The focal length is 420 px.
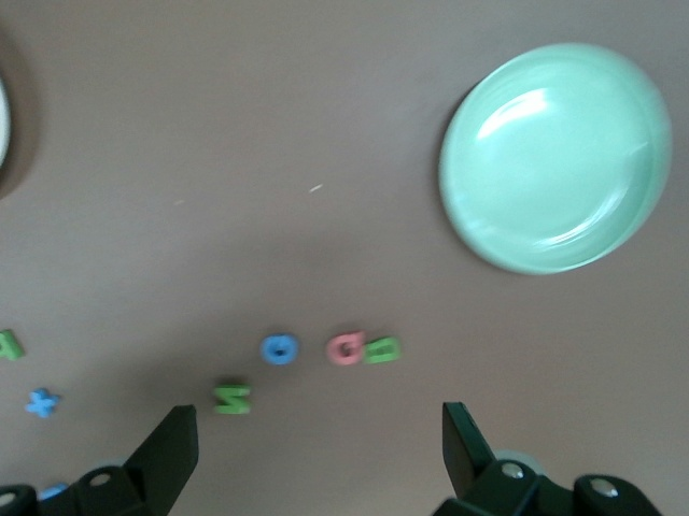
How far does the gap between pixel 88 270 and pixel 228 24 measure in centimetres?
27.4

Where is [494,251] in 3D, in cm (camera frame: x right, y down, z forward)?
(13.8, -0.8, 38.9)

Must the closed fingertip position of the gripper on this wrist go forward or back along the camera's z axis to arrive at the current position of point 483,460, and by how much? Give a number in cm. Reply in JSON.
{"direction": "back", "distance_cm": 5.1}

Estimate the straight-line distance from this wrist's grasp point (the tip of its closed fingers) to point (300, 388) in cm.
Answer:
28.7

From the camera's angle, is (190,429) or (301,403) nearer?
(190,429)

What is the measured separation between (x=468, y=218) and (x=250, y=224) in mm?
208

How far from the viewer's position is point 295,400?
0.440 meters

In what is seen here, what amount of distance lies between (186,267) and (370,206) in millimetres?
192

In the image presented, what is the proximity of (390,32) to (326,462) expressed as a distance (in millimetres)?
440

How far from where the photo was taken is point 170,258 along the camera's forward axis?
1.353 ft

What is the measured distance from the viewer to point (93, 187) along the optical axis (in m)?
0.400

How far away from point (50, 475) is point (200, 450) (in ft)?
0.566

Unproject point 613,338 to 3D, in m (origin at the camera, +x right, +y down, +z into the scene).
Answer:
(0.275, 0.081, 0.427)

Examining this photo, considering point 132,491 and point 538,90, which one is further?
point 538,90

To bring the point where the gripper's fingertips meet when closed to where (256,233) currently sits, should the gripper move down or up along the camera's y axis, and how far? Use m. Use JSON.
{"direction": "up", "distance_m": 0.085}

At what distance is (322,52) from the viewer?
377mm

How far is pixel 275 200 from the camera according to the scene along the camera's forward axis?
15.82 inches

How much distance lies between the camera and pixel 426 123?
1.275ft

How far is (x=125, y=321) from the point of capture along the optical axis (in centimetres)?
42.5

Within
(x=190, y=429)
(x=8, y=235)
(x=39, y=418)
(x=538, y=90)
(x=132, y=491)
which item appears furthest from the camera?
(x=39, y=418)

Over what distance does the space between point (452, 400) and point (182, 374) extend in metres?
0.286

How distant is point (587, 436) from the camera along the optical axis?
1.468 feet

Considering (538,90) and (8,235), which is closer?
(538,90)

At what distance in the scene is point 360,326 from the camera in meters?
0.425

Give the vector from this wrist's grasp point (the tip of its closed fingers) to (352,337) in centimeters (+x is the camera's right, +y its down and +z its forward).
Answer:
(1.6, 1.8, 25.5)

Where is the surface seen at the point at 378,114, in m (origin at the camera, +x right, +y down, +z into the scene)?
(0.029, -0.135, 0.387)

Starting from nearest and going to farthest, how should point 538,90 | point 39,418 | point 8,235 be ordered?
point 538,90
point 8,235
point 39,418
